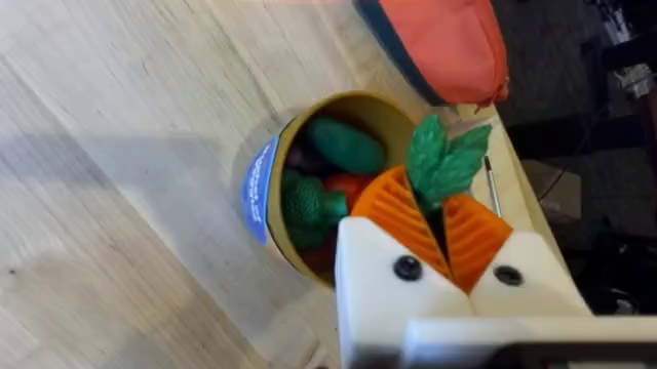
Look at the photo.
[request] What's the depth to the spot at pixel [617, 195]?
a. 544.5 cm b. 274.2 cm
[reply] b
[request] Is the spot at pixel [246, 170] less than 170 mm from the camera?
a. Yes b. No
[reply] b
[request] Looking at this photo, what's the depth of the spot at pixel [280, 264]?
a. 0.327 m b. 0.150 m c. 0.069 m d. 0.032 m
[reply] a
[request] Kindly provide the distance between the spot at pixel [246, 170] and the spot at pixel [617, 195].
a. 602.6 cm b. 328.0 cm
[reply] b
